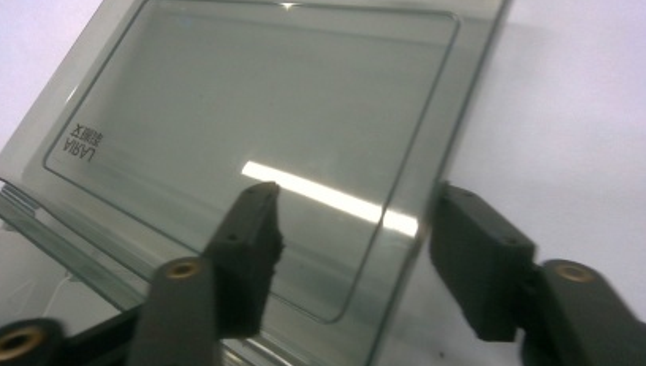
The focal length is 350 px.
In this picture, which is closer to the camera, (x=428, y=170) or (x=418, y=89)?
(x=428, y=170)

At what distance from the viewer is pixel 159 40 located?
0.199 meters

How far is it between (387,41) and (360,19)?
0.054 ft

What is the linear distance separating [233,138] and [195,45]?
0.070 m

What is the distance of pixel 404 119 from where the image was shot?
0.416ft

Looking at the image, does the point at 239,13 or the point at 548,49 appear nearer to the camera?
the point at 548,49

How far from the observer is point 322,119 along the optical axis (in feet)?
0.457

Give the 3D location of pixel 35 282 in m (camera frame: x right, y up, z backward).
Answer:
(-0.151, -0.052, -0.179)

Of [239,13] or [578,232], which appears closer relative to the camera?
[578,232]

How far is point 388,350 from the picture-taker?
4.16 inches

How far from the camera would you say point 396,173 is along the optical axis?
0.353ft

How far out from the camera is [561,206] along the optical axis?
105 mm

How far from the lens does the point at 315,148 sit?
0.137 meters

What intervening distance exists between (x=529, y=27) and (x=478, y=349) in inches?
4.39

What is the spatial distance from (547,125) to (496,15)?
4.8 cm

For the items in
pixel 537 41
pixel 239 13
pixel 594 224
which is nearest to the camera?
pixel 594 224

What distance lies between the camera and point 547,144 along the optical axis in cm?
11.1

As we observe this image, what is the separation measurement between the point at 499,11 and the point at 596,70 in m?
0.039

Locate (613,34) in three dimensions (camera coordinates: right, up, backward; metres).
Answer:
(0.095, 0.048, -0.111)

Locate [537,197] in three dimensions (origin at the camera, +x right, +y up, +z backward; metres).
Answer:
(0.068, -0.004, -0.108)

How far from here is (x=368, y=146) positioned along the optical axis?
0.409 feet

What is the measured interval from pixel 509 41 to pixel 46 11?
0.340 m

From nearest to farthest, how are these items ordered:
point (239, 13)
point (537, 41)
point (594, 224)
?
point (594, 224) < point (537, 41) < point (239, 13)
